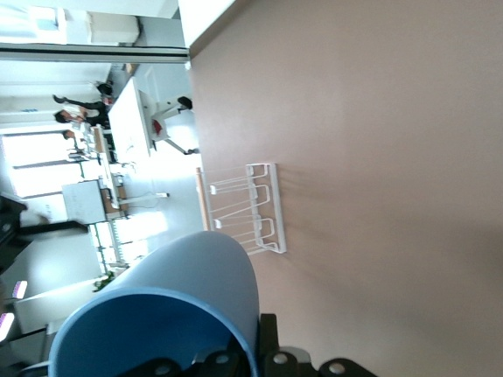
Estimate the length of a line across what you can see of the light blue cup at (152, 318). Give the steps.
Actual span ≈ 7.4 cm
Edges: (74, 312), (257, 327)
Apparent span = √((257 − 74)² + (327 − 312)²) = 184 px
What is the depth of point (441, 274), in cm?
49.4
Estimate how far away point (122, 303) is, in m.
0.17
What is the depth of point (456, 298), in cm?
48.1
